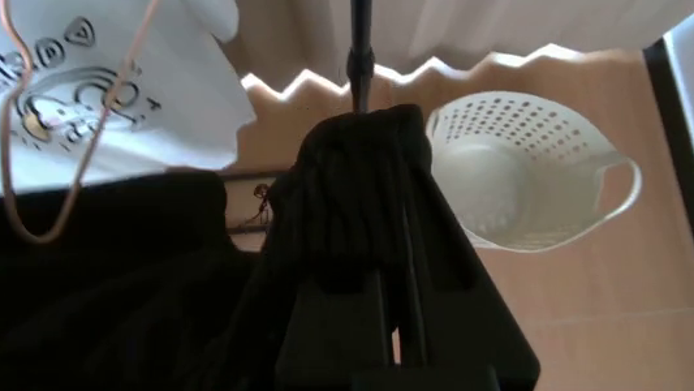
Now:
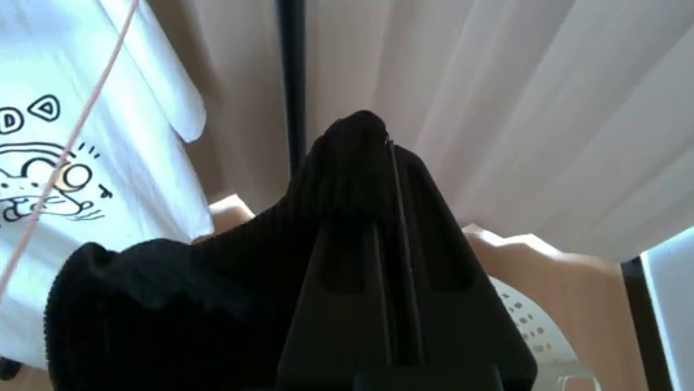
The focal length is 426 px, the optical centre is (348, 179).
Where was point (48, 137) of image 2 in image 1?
[90, 62]
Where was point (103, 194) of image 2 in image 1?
[152, 106]
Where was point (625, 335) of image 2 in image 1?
[649, 118]
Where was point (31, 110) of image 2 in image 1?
[69, 38]
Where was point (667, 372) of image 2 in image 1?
[690, 141]
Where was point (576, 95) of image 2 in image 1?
out of view
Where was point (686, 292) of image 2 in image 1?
out of view
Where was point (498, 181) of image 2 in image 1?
out of view
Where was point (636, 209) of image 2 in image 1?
out of view
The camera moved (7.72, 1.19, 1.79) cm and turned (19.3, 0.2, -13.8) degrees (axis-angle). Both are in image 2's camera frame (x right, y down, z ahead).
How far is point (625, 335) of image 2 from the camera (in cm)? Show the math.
Same point in image 1: (649, 118)
Lens distortion: small
With the camera's turn undone = (649, 118) rotated by (-19.3, -0.2, 13.8) degrees = (647, 339)
Parallax in x = 647 - 625 = 22 px
Pixels from centre = 647 - 348 = 299 px
Depth = (focal length * move right - pixels from centre * move ahead) / parallax = (426 * 7.72 - 299 * 1.79) / 22 = (3288.72 - 535.21) / 22 = 2753.51 / 22 = 125.2 cm
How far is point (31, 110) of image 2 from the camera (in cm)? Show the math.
Same point in image 1: (69, 38)
Lens distortion: small
With the camera's turn undone = (69, 38) rotated by (-19.3, -0.2, 13.8) degrees = (110, 128)
Parallax in x = 110 - 31 = 79 px
Pixels from centre = 110 - 348 = -238 px
Depth = (focal length * move right - pixels from centre * move ahead) / parallax = (426 * 7.72 - (-238) * 1.79) / 79 = (3288.72 - (-426.02)) / 79 = 3714.74 / 79 = 47.0 cm
